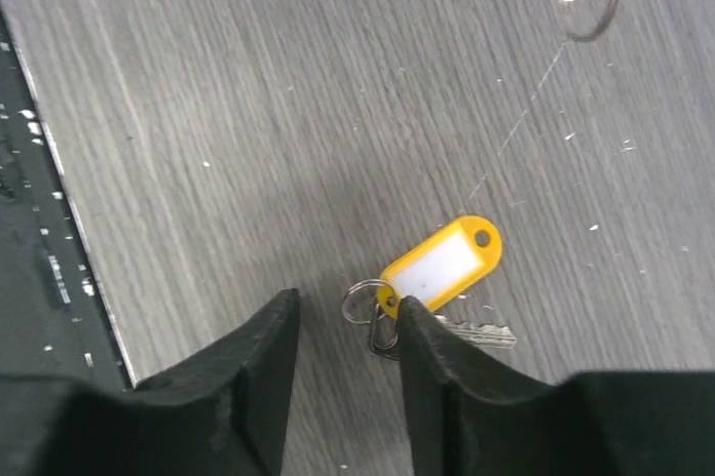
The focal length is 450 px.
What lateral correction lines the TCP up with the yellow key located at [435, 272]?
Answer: 1.2 inches to the right
